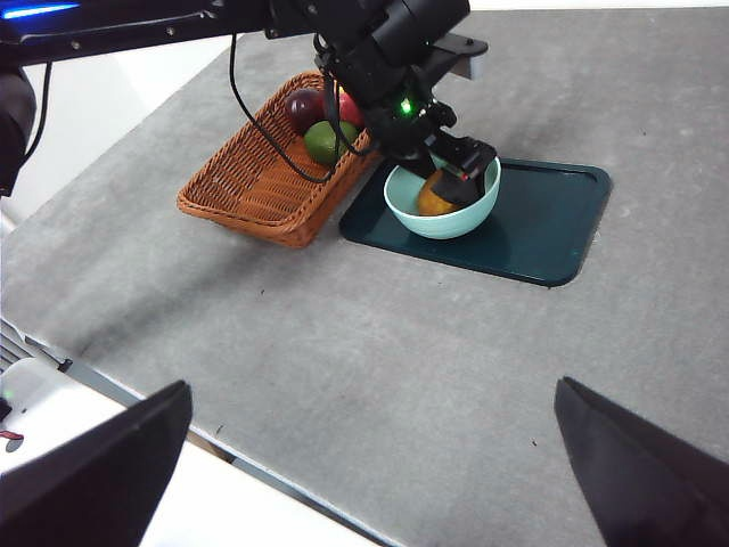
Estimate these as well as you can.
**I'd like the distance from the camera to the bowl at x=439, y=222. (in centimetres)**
It's about 49.5 centimetres away.

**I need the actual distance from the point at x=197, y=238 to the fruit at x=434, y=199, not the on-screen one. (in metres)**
Roughly 0.322 metres.

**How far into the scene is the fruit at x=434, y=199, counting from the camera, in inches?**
That's 20.5 inches.

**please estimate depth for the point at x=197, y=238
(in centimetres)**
Depth: 66.2 centimetres.

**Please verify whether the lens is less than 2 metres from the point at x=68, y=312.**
Yes.

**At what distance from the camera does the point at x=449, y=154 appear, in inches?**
18.9 inches, roughly.

